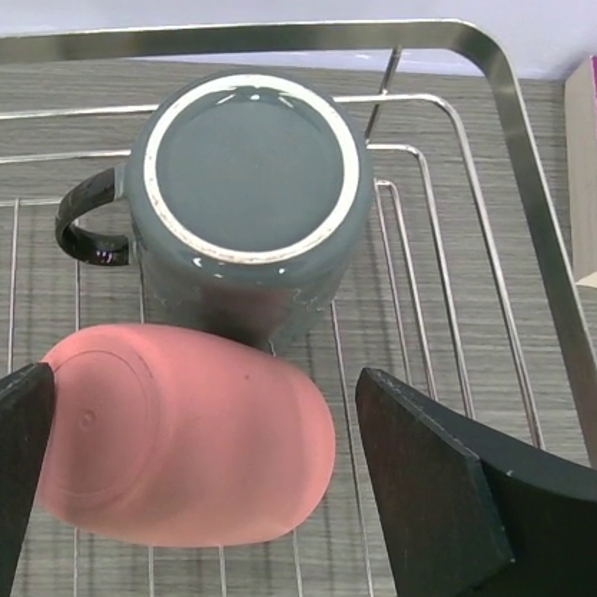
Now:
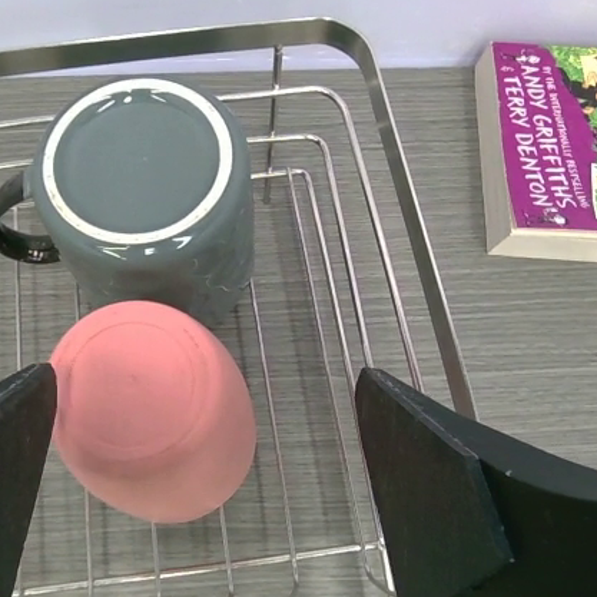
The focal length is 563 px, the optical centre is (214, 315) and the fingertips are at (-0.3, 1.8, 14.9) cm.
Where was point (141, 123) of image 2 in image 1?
[259, 126]
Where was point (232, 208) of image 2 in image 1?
[350, 235]
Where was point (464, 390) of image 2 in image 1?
out of view
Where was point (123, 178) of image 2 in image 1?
[232, 185]
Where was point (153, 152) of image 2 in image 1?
[268, 161]
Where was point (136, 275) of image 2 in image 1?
[226, 293]
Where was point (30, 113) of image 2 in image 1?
[88, 98]
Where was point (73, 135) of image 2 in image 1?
[180, 129]
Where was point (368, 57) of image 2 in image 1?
[504, 68]
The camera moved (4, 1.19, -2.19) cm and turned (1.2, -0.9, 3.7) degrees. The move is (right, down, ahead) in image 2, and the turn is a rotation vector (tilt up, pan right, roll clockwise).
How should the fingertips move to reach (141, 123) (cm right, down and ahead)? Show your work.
Match in image 1: (259, 126)
Lens distortion: small
With the camera's turn undone = (259, 126) rotated by (-1.2, 0.9, -3.7) degrees = (256, 136)
Disparity in x = 256 - 141 = 115 px
Pixels from centre = 256 - 214 = 42 px
Depth = (focal length · move right - pixels from centre · move ahead) / disparity = (563 · 4 - 42 · (-2.19)) / 115 = (2252 - (-91.98)) / 115 = 2343.98 / 115 = 20.4 cm
Right of the camera = (x - centre x) · depth / focal length = (141 - 214) · 20.4 / 563 = -2.6 cm
Down from the camera = (y - centre y) · depth / focal length = (123 - 315) · 20.4 / 563 = -7.0 cm
Offset = (right, down, depth) - fingertips = (-2.6, -7.0, 20.4) - (-0.3, 1.8, 14.9) = (-2.3, -8.8, 5.5) cm
Between the fingers? no
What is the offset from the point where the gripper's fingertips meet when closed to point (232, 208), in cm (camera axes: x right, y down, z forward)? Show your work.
Match in image 1: (350, 235)
Lens distortion: small
With the camera's turn undone = (350, 235) rotated by (-1.2, 0.9, -3.7) degrees = (354, 238)
Disparity in x = 354 - 232 = 122 px
Pixels from centre = 354 - 214 = 140 px
Depth = (focal length · move right - pixels from centre · move ahead) / disparity = (563 · 4 - 140 · (-2.19)) / 122 = (2252 - (-306.6)) / 122 = 2558.6 / 122 = 21.0 cm
Right of the camera = (x - centre x) · depth / focal length = (232 - 214) · 21.0 / 563 = 0.7 cm
Down from the camera = (y - centre y) · depth / focal length = (208 - 315) · 21.0 / 563 = -4.0 cm
Offset = (right, down, depth) - fingertips = (0.7, -4.0, 21.0) - (-0.3, 1.8, 14.9) = (1.0, -5.8, 6.1) cm
Between the fingers? no
